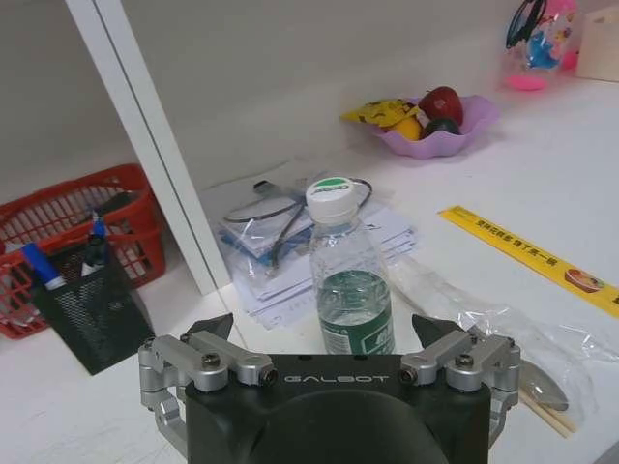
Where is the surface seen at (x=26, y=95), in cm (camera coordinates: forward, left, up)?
(48.6, 36.1, 18.1)

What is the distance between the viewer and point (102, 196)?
1.858 ft

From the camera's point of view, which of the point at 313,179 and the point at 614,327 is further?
the point at 313,179

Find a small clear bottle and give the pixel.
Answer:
(350, 281)

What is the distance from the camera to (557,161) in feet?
1.819

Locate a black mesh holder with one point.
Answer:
(92, 308)

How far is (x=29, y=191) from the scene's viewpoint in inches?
21.00

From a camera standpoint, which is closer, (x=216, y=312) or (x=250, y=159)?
(x=216, y=312)

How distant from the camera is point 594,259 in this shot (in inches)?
15.15

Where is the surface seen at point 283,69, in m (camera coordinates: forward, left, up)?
(0.624, 0.035, 0.274)

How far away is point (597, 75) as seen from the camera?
0.791 meters

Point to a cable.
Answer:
[280, 243]

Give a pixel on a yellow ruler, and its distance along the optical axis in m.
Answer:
(532, 256), 0.404 m

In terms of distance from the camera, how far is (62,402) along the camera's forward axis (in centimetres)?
36.4

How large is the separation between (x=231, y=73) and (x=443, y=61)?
0.444 m

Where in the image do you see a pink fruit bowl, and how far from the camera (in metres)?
(440, 122), 0.616 metres

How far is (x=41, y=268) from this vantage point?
0.365 metres

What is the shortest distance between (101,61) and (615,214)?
559 millimetres

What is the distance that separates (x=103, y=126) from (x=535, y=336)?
0.588m

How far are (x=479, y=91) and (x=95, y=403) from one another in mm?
904

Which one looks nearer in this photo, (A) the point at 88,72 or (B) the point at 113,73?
(B) the point at 113,73

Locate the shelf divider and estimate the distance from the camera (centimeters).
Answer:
(145, 145), 35.3 centimeters

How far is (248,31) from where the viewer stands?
0.574 metres
